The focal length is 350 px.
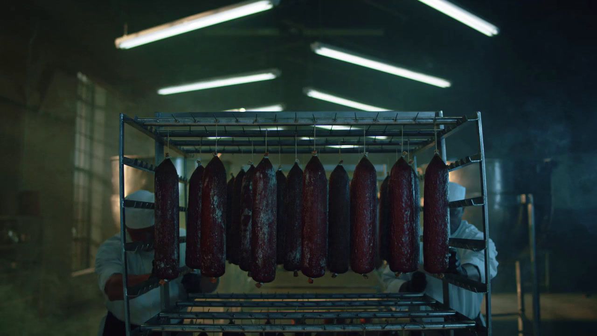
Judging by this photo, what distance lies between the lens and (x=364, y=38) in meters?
5.80

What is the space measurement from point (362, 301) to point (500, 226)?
264 centimetres

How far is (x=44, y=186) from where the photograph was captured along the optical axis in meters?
4.85

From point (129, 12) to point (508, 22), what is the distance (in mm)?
5641

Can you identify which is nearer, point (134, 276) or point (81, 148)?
point (134, 276)

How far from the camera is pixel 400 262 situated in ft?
7.07

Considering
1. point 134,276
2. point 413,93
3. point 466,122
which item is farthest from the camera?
point 413,93

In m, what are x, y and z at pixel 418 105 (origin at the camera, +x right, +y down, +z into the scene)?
(2.30, -1.19, 6.73)

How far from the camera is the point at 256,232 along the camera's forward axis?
2125mm

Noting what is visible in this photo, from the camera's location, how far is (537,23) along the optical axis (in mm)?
4762

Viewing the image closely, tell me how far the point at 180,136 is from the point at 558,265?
4.73 m

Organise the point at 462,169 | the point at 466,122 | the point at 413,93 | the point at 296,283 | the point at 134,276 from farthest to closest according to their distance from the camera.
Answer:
the point at 413,93 > the point at 296,283 > the point at 462,169 > the point at 134,276 > the point at 466,122

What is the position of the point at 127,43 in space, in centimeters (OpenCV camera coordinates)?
(-256, -186, 525)

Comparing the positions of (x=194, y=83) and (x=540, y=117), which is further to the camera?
(x=194, y=83)

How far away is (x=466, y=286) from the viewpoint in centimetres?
209

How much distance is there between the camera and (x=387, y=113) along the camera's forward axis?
2221 millimetres

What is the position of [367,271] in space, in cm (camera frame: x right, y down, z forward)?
(43, 65, 220)

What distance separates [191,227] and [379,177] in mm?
2578

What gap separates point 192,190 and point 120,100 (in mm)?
4592

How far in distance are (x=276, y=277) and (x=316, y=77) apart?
11.3 ft

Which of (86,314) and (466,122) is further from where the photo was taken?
(86,314)

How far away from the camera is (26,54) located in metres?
4.71

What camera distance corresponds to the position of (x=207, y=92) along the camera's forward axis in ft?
20.2
